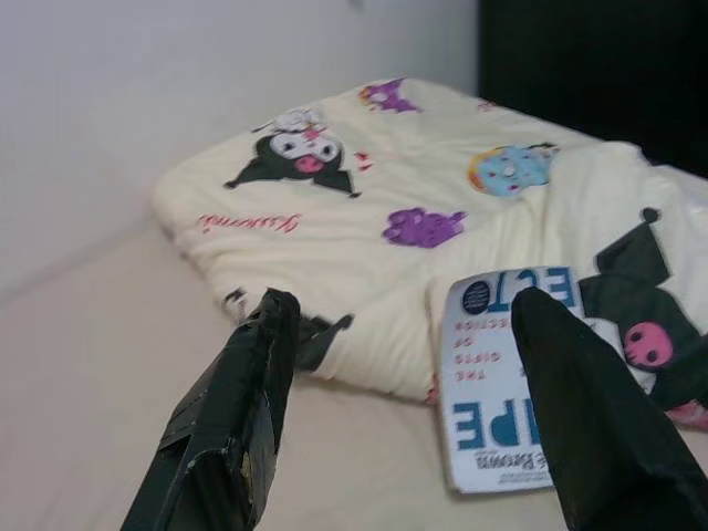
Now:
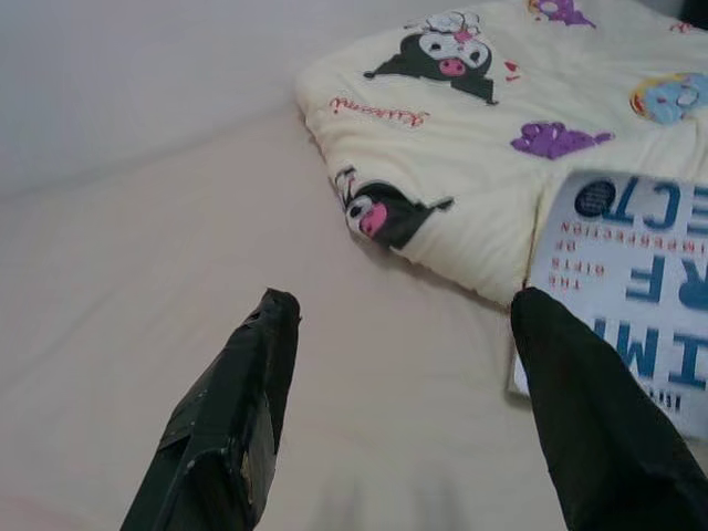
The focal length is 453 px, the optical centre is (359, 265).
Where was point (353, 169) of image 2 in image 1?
[243, 291]
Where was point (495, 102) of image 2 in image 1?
[356, 194]
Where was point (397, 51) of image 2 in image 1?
[253, 156]
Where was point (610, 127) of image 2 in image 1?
[460, 206]
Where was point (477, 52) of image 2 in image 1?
[327, 146]
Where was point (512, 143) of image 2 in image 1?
[384, 234]
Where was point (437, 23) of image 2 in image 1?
[284, 124]
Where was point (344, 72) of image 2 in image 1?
[205, 184]
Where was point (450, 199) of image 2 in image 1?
[350, 314]
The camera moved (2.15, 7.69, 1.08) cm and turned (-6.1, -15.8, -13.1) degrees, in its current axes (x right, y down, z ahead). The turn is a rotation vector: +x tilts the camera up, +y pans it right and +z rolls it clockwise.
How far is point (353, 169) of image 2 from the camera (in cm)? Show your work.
Match in image 1: (243, 291)
Lens distortion: small
Corrected for the turn = (243, 291) rotated by (6.1, 15.8, 13.1) degrees = (372, 231)
Shift in y = 231 - 169 = 62 px
Pixels from centre = 231 - 265 = -34 px
Depth = (focal length × move down - pixels from centre × move ahead) / shift = (453 × 7.69 - (-34) × 1.08) / 62 = (3483.57 - (-36.72)) / 62 = 3520.29 / 62 = 56.8 cm
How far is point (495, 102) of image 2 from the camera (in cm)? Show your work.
Match in image 1: (356, 194)
Lens distortion: small
Corrected for the turn = (356, 194) rotated by (6.1, 15.8, 13.1) degrees = (508, 156)
Shift in y = 156 - 102 = 54 px
Pixels from centre = 156 - 265 = -109 px
Depth = (focal length × move down - pixels from centre × move ahead) / shift = (453 × 7.69 - (-109) × 1.08) / 54 = (3483.57 - (-117.72)) / 54 = 3601.29 / 54 = 66.7 cm
